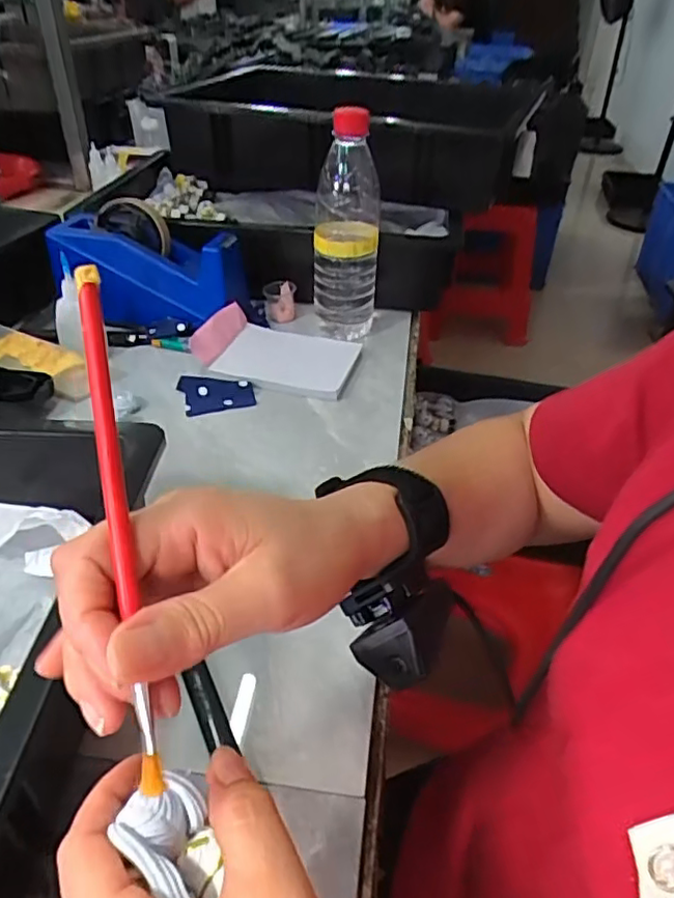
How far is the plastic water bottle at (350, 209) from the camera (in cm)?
60.4
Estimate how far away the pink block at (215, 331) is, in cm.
61.5
